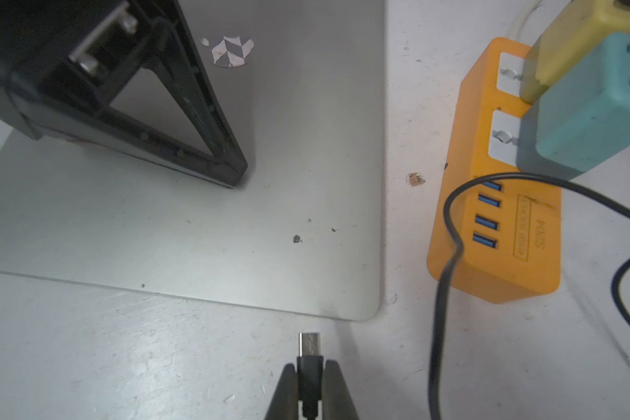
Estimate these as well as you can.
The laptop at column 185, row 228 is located 3.7 in from the end effector's fingertips.
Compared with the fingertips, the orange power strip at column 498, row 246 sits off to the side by 3.7 in right.
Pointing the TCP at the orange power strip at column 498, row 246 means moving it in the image up.
